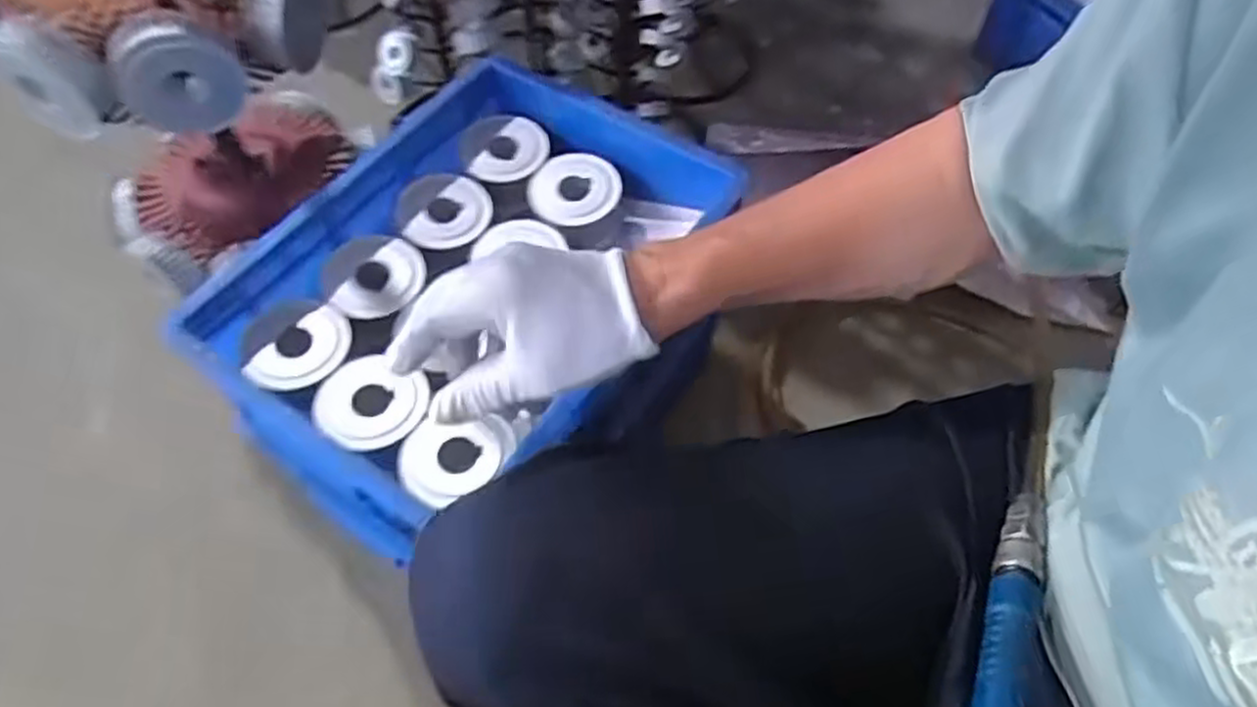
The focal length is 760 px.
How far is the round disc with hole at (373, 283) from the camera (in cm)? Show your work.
Edges: (321, 277), (426, 277)
Physical size ≈ 9.0 cm
Apparent size = 426 - 321 = 105 px
Distance = focal length × physical size / apparent size = 760 × 9.0 / 105 = 65.1 cm
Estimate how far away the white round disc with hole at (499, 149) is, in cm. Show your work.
Edges: (460, 149), (550, 149)
Physical size ≈ 8.8 cm
Apparent size = 550 - 460 = 90 px
Distance = focal length × physical size / apparent size = 760 × 8.8 / 90 = 74.3 cm
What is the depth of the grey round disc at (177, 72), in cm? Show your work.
Edges: (108, 72), (245, 73)
Physical size ≈ 11.4 cm
Apparent size = √((245 - 108)² + (73 - 72)²) = 137 px
Distance = focal length × physical size / apparent size = 760 × 11.4 / 137 = 63.2 cm
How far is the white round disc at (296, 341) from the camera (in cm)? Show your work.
Edges: (247, 340), (352, 340)
Physical size ≈ 8.5 cm
Apparent size = 352 - 247 = 105 px
Distance = focal length × physical size / apparent size = 760 × 8.5 / 105 = 61.5 cm
